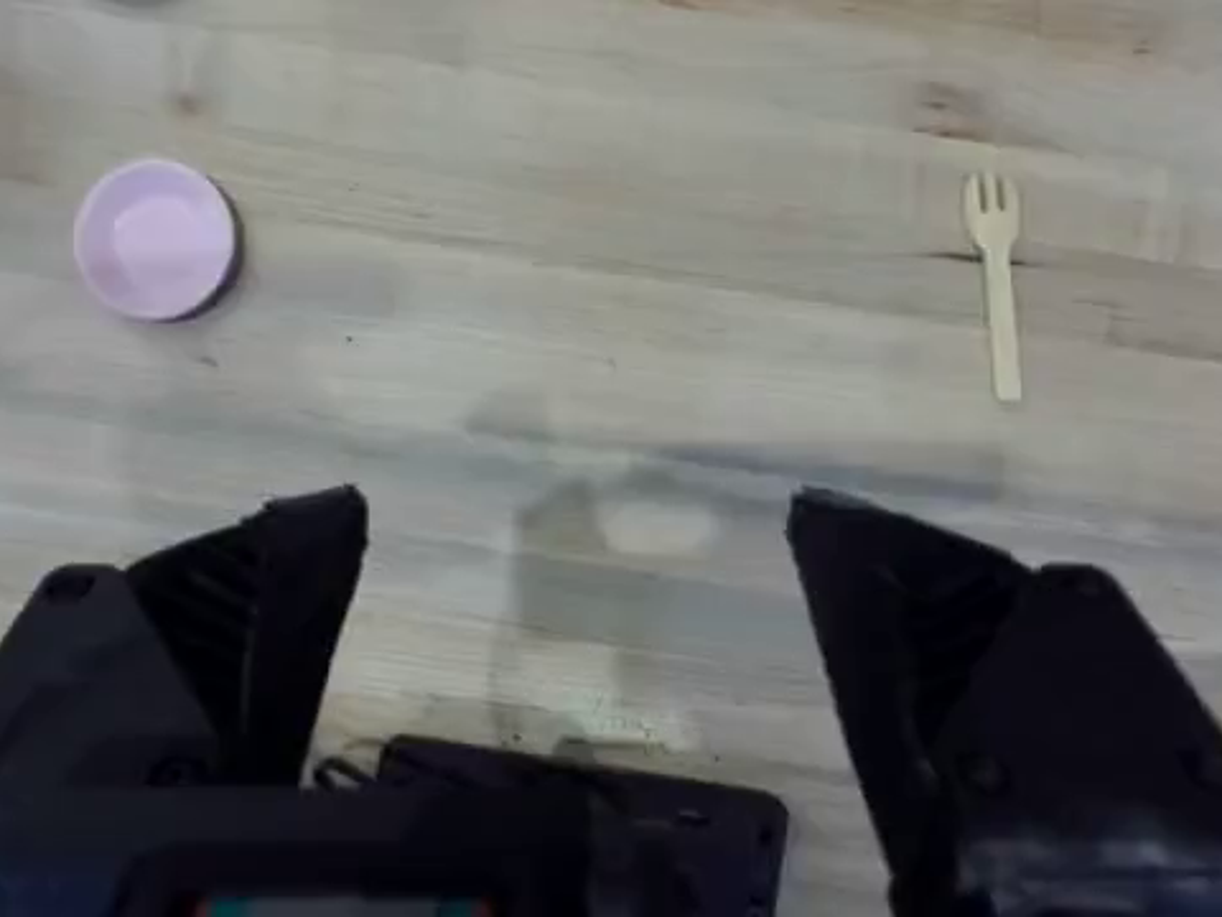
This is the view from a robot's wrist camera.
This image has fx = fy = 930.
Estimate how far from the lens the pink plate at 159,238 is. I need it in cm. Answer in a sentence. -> The range from the camera to the pink plate at 159,238 is 46.6 cm.
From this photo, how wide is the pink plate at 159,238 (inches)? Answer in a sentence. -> For the pink plate at 159,238, the width is 3.2 in.
